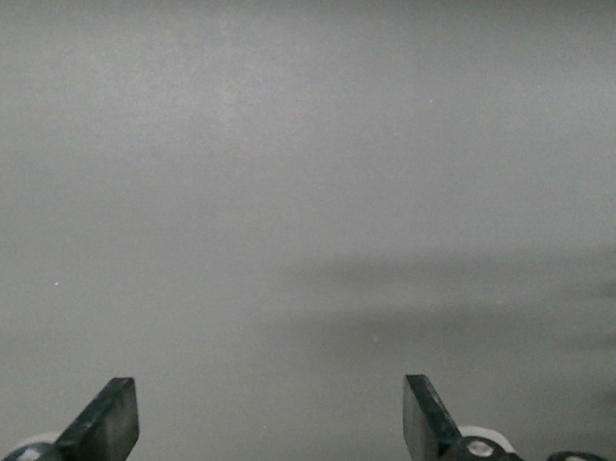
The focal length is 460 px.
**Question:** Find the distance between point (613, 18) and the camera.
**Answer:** 20.3 in

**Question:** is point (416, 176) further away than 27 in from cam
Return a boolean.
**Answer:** false

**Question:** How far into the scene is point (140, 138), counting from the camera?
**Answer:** 20.8 in

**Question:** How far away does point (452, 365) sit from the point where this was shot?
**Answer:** 22.7 in

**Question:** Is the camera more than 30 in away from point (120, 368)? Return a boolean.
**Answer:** false

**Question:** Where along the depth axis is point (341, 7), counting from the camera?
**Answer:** 20.0 in

